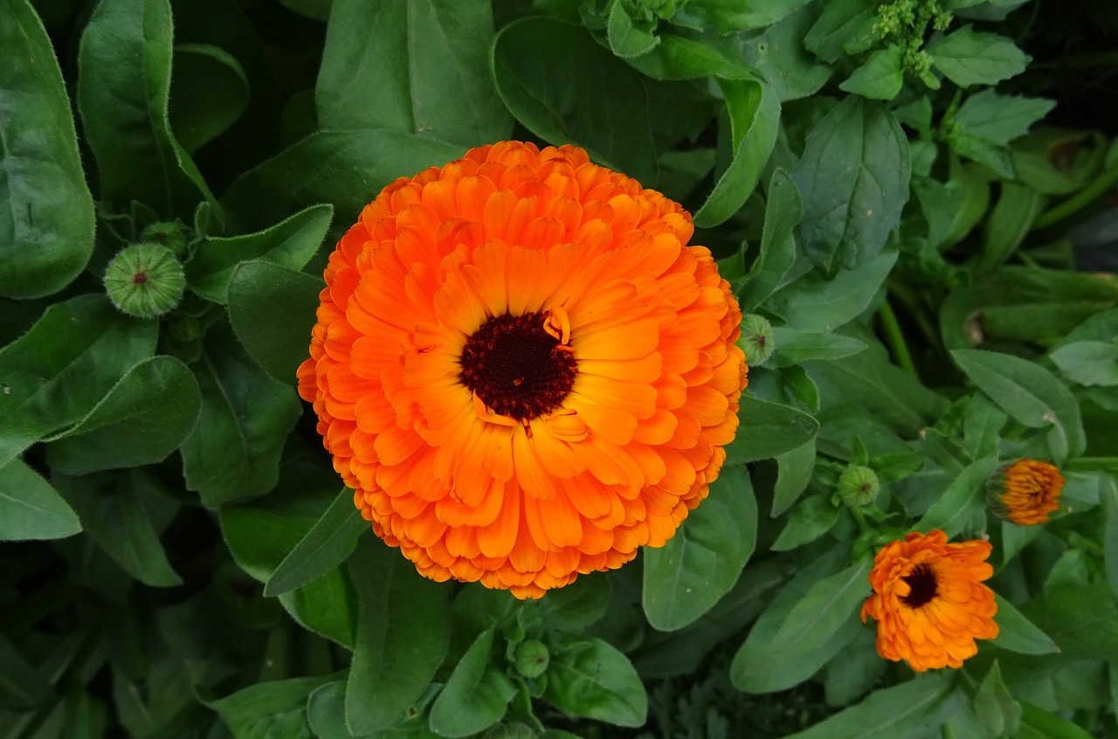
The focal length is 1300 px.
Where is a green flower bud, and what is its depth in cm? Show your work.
Location: (144, 280)
Opposite edges: (105, 278), (186, 283)
Size in the image = √((186 - 105)² + (283 - 278)²) = 81 px
Real size ≈ 1.3 cm
Depth = focal length × real size / size in the image = 1300 × 1.3 / 81 = 20.9 cm
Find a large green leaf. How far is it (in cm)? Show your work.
Location: (392, 638)
Opposite edges: (382, 729), (399, 552)
Size in the image = √((399 - 382)² + (729 - 552)²) = 178 px
Real size ≈ 3.3 cm
Depth = focal length × real size / size in the image = 1300 × 3.3 / 178 = 24.1 cm
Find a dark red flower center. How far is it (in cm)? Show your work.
Location: (518, 366)
Opposite edges: (466, 342), (569, 390)
Size in the image = √((569 - 466)² + (390 - 342)²) = 114 px
Real size ≈ 1.9 cm
Depth = focal length × real size / size in the image = 1300 × 1.9 / 114 = 21.7 cm
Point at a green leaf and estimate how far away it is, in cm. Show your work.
Location: (328, 174)
Opposite edges: (222, 203), (461, 147)
Size in the image = √((461 - 222)² + (203 - 147)²) = 245 px
Real size ≈ 4.3 cm
Depth = focal length × real size / size in the image = 1300 × 4.3 / 245 = 22.8 cm
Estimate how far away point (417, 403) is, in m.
0.194
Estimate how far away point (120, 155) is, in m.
0.224
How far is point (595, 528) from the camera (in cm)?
20.0
